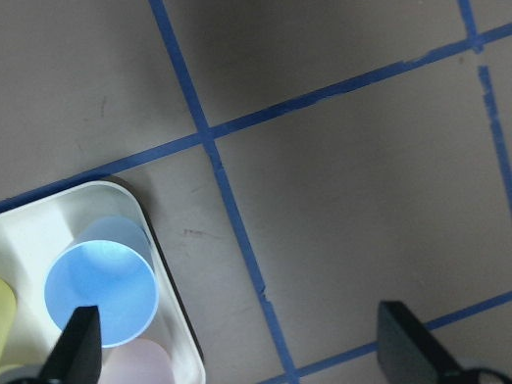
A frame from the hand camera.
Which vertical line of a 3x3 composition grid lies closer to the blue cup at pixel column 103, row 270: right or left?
left

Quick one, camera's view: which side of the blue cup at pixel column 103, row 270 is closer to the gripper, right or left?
right

